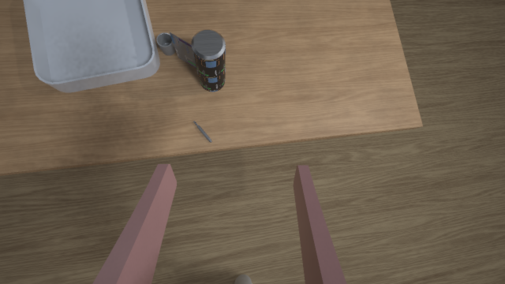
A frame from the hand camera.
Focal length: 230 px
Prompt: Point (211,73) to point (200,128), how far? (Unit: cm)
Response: 11 centimetres

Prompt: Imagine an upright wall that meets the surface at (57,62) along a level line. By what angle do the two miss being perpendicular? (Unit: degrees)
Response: 0°

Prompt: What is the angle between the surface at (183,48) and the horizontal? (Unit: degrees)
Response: 90°

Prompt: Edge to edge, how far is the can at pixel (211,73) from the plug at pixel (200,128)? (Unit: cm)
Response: 7 centimetres

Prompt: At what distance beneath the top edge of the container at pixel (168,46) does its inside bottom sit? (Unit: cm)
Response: 3 centimetres

